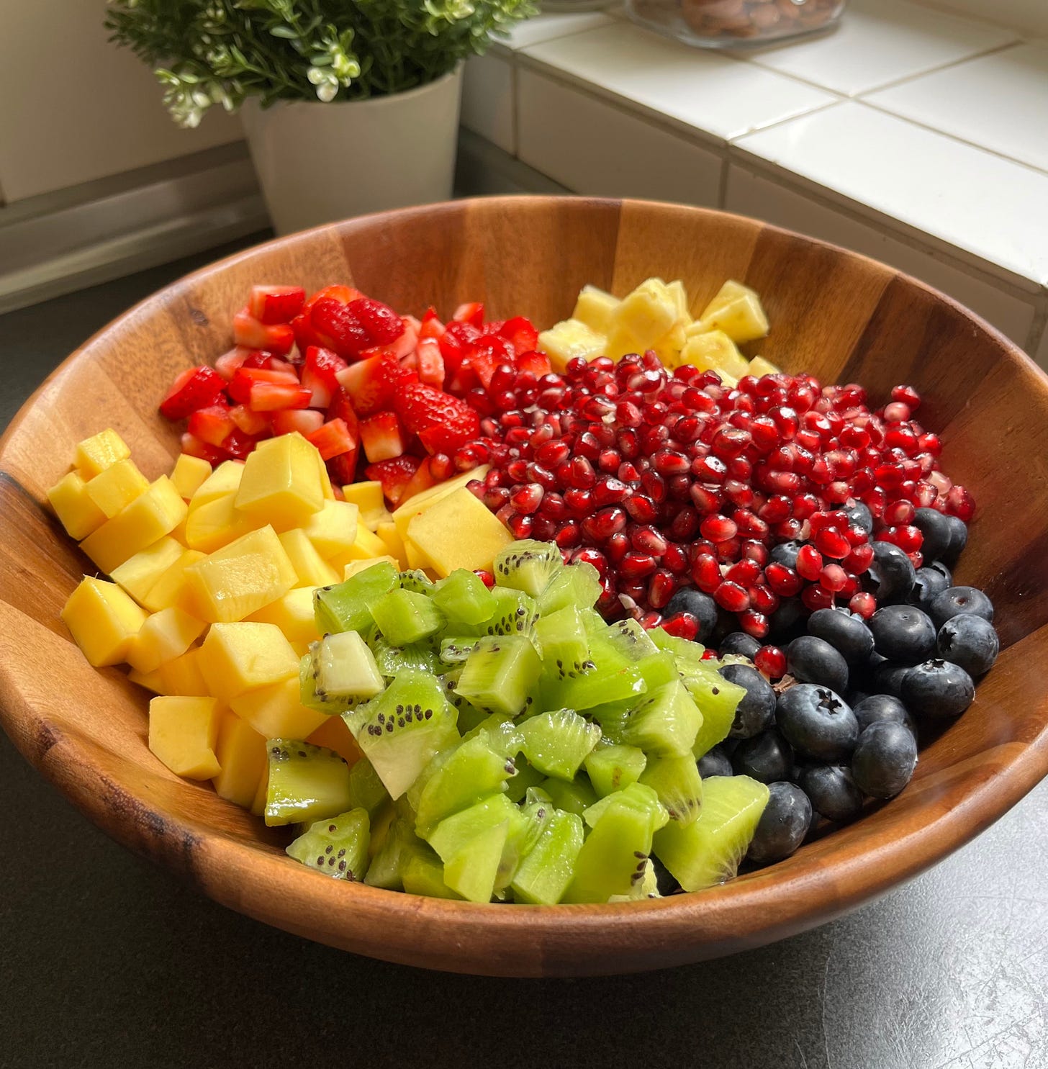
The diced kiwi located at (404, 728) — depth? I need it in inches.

10.9

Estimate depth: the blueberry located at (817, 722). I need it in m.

0.293

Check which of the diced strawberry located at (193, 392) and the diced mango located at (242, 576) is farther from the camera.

diced strawberry

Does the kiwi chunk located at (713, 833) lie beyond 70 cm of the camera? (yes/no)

No

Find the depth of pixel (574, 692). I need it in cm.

28.4

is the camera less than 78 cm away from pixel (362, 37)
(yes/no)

Yes

